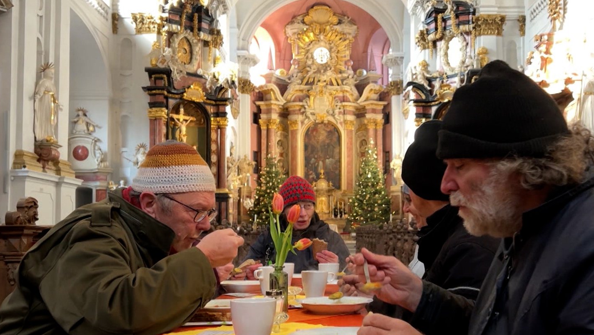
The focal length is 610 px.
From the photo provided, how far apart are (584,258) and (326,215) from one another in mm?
23169

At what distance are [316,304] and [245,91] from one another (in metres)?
20.6

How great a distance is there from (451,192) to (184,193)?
91 cm

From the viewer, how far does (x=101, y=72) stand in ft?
46.2

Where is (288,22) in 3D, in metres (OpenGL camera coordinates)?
(-0.31, 5.98, -25.61)

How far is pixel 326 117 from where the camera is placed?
25.0 metres

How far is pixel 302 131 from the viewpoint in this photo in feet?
82.3

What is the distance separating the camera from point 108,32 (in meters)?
14.5

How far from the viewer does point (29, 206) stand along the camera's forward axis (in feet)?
19.5

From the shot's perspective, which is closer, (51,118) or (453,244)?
(453,244)

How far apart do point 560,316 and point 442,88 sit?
15.6m

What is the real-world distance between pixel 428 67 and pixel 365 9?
629 centimetres

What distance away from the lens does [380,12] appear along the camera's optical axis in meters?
22.6

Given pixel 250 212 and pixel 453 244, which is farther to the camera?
pixel 250 212

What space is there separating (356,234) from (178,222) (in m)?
15.5

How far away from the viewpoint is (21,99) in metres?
9.13

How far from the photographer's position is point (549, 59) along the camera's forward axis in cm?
1003

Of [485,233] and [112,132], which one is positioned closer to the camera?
[485,233]

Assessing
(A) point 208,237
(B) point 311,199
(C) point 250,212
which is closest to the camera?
(A) point 208,237

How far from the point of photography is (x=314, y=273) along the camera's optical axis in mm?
2433

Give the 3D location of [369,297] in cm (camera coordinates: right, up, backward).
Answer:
(28, -50, -232)

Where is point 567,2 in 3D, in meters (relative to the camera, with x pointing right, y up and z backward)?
(4.67, 2.84, -10.30)

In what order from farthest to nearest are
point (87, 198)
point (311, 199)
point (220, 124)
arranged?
point (220, 124) > point (87, 198) > point (311, 199)
